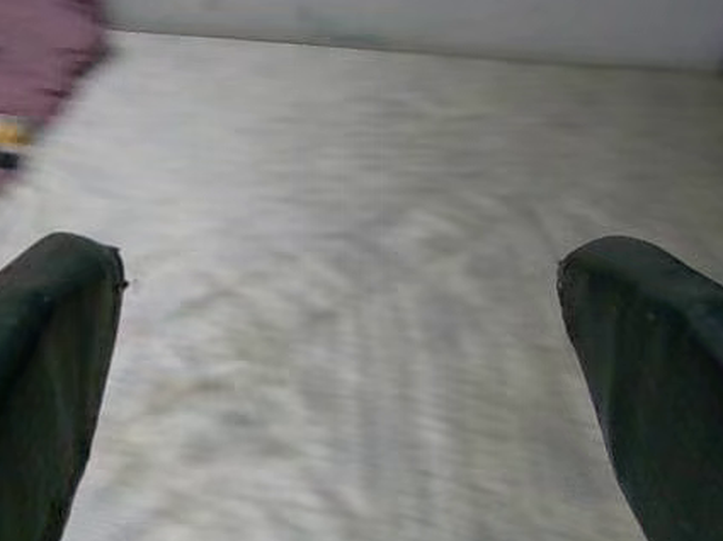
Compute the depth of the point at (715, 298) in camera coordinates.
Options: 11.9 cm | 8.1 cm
8.1 cm

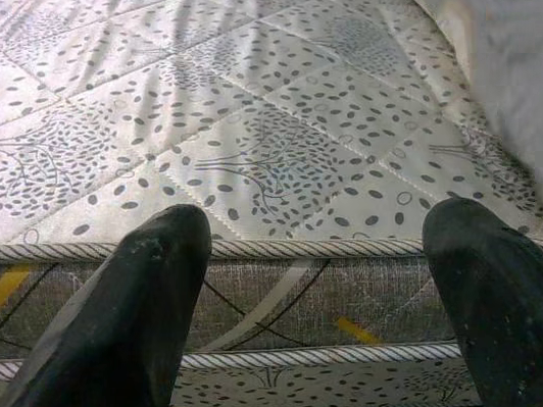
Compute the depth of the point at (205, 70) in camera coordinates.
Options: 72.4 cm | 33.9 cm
33.9 cm

